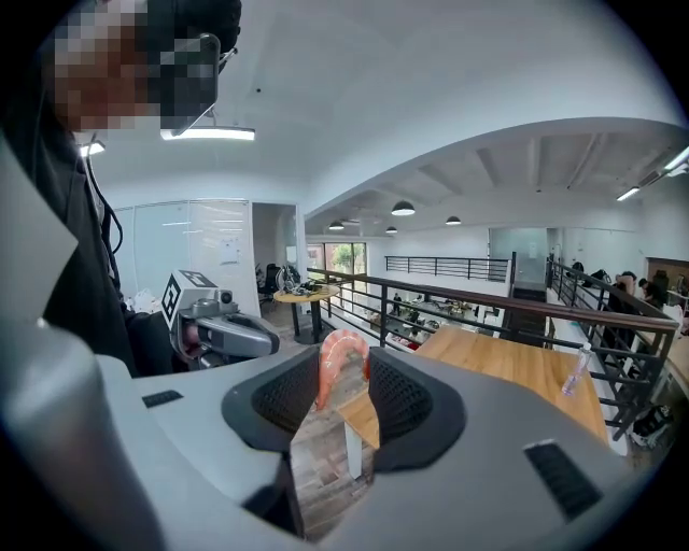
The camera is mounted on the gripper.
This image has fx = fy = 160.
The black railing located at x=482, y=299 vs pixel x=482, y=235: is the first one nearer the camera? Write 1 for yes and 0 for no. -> 1
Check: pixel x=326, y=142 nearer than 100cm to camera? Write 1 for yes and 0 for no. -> 0
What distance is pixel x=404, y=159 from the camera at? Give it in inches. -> 44
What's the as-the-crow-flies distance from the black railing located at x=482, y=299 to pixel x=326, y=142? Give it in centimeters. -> 271
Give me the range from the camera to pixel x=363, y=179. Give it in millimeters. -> 1540
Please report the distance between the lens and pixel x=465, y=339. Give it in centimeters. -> 78
